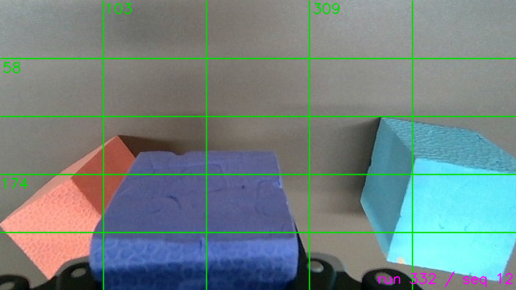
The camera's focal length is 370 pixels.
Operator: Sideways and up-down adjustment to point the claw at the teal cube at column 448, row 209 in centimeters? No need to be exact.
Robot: Right 12 cm, then up 0 cm.
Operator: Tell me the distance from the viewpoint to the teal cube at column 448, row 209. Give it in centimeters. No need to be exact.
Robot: 18 cm.
